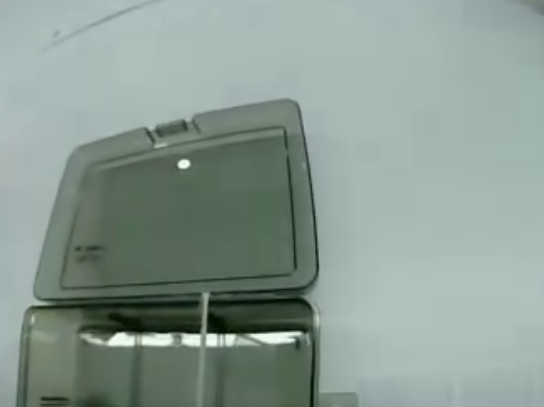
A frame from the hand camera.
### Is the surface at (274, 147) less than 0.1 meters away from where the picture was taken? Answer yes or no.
No

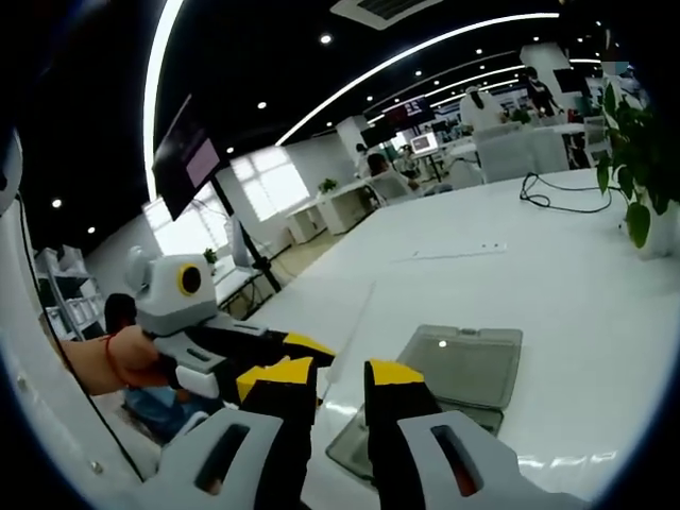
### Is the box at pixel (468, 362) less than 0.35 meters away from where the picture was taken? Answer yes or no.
Yes

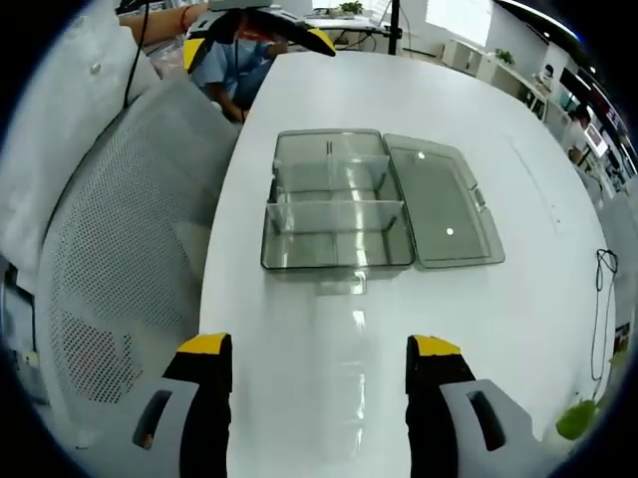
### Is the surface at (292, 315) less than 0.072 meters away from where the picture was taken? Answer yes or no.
No

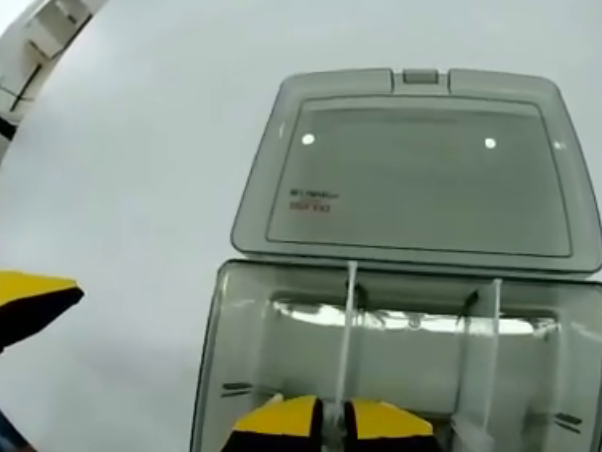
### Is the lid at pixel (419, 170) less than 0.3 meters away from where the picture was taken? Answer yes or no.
Yes

